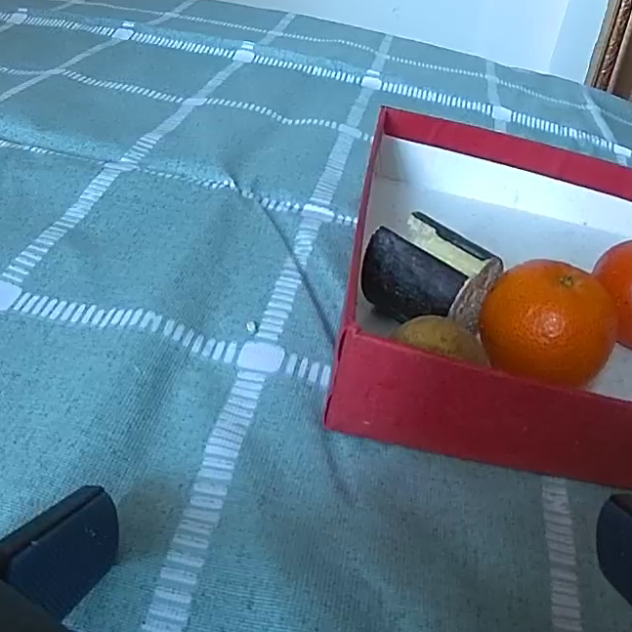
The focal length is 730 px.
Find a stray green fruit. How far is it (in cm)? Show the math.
Position in the image: (440, 336)
Edge pixels: (401, 325), (482, 347)
Size in the image = sqrt((482 - 401)**2 + (347 - 325)**2) = 84 px
Physical size ~ 2.3 cm
Depth = focal length * physical size / size in the image = 730 * 2.3 / 84 = 20.0 cm
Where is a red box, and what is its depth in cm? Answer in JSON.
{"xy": [462, 178], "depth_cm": 33.4}
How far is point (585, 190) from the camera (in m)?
0.335
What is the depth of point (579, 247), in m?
0.318
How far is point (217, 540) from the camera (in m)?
0.155
